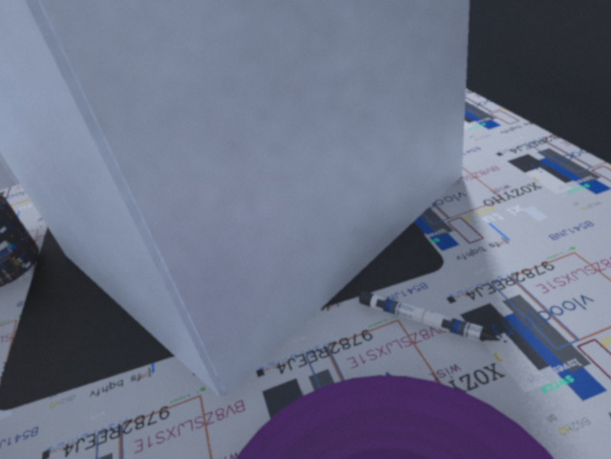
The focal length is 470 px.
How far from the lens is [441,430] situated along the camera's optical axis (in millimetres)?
311

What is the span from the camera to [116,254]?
0.344 meters

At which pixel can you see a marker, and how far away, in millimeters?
(427, 316), 385 millimeters

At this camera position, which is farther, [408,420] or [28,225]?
[28,225]

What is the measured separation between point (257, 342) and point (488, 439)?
0.575ft

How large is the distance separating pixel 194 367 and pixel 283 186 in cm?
16.5

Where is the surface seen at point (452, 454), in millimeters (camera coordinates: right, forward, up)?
(93, 301, -143)

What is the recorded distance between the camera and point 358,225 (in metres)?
0.424

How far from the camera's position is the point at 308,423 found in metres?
0.326

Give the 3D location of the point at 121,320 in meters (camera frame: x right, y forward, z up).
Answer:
(-0.180, 0.454, -0.089)

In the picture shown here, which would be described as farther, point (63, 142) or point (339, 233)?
point (339, 233)

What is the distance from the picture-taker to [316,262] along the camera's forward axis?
0.396 m

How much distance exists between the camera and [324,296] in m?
0.422

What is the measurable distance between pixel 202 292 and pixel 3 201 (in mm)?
349

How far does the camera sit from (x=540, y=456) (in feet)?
0.926

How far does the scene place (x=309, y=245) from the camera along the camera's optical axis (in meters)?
0.381

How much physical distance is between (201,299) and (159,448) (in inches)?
4.86

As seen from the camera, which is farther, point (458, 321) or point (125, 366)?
point (125, 366)
